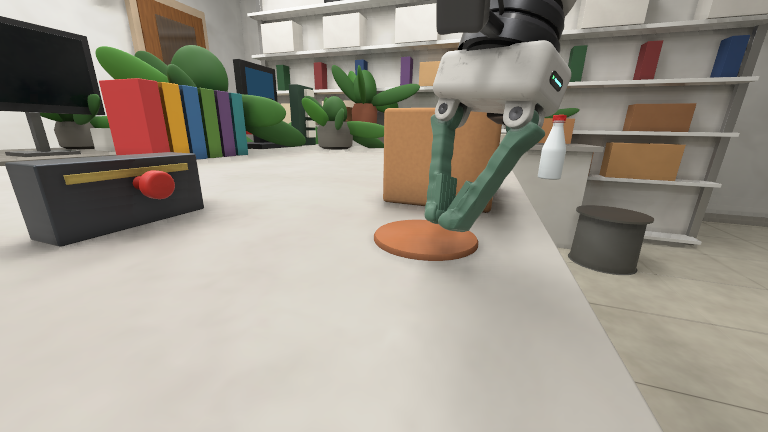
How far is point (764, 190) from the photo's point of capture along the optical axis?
3.17 m

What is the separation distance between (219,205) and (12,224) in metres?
0.19

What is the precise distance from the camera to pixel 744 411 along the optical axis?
1.05 m

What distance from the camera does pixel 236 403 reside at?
4.39 inches

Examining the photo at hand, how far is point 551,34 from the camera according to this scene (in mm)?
185

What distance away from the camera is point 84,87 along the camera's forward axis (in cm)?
168.5

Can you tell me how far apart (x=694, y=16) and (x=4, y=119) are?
576.9cm

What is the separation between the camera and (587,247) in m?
2.14

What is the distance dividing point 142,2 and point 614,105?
5.01 metres

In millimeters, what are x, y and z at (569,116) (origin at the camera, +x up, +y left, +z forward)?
(904, -1685, 2645)

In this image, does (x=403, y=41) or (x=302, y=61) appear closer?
(x=403, y=41)

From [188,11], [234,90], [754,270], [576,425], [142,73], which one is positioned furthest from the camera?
[234,90]

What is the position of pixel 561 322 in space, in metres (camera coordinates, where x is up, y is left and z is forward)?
(-0.060, -0.099, 0.163)

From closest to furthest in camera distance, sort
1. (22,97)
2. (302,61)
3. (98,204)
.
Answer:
(98,204) → (22,97) → (302,61)

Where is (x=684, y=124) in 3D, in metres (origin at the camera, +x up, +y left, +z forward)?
(0.743, -2.441, 2.366)

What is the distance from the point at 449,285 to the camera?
200 millimetres

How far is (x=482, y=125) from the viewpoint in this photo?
350 mm

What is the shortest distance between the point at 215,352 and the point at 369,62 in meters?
3.53

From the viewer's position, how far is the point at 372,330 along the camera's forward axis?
153mm

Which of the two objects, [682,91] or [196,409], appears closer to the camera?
[196,409]

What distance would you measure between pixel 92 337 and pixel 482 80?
0.27 m

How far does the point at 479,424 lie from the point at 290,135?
4.754ft

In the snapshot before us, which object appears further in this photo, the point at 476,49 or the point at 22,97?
the point at 22,97
